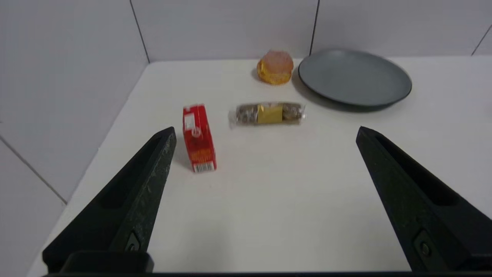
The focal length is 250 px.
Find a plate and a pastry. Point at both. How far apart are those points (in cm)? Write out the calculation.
Plate: pixel (354, 76), depth ≈ 53.3 cm
Pastry: pixel (274, 67), depth ≈ 50.0 cm
Gap in the image plane ≈ 17.8 cm
Depth gap = 53.3 - 50.0 = 3.3 cm
Distance = √(gap in the image plane² + depth gap²) = √(17.8² + 3.3²) = 18.1 cm
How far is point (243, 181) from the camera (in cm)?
35.6
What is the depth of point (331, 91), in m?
0.49
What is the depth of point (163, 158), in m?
0.10
